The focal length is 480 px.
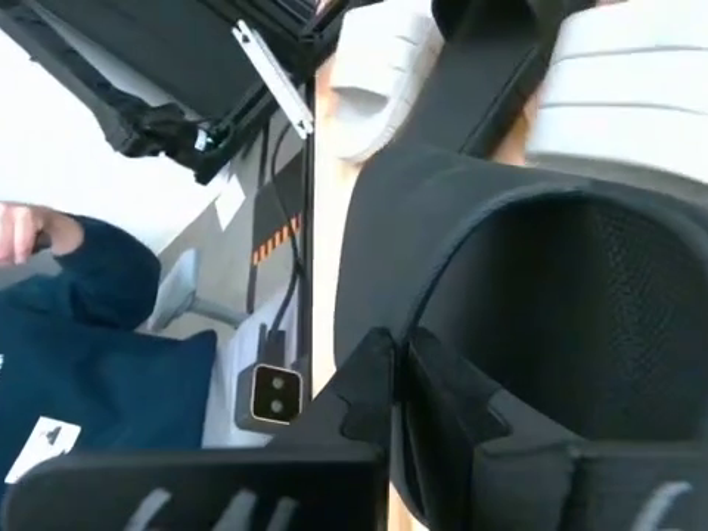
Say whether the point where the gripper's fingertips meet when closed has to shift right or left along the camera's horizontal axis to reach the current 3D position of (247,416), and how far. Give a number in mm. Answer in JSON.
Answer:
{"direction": "left", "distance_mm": 89}

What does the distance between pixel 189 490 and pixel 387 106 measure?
403 mm

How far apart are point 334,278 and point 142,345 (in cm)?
61.2

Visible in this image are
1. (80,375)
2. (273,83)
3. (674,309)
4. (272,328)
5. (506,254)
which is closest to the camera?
(674,309)

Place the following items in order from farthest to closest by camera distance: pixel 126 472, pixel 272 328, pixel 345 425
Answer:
1. pixel 272 328
2. pixel 345 425
3. pixel 126 472

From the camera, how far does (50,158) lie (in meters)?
2.784

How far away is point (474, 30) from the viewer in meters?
0.336

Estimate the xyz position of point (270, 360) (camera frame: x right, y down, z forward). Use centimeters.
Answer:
(-6.7, 7.6, 38.4)

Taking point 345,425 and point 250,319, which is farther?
point 250,319

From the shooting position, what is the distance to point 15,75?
2.438 meters

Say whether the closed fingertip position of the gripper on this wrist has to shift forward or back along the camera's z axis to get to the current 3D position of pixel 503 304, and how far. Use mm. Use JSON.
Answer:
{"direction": "forward", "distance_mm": 32}

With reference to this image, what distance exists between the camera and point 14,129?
8.564ft

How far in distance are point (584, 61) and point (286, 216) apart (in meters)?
0.364

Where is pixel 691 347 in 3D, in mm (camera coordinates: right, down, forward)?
(75, 18, 105)

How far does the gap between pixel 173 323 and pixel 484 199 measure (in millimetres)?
1007

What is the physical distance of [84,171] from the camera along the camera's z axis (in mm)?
2893

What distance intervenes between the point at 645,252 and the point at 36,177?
3.408m

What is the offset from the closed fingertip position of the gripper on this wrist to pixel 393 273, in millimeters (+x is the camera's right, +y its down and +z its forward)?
(-1, -17, 20)

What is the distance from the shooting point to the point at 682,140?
190 mm

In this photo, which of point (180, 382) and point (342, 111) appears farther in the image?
point (180, 382)

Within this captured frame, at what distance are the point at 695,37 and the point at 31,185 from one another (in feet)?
11.245

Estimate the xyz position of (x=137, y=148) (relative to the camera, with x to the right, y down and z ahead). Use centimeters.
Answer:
(-31.0, -16.8, 68.8)

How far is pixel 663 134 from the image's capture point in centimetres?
19.2

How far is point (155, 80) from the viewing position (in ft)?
8.628

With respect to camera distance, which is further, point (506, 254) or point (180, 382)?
point (180, 382)

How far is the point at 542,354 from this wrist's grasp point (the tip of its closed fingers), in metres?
0.047

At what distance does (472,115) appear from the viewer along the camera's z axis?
0.308 metres
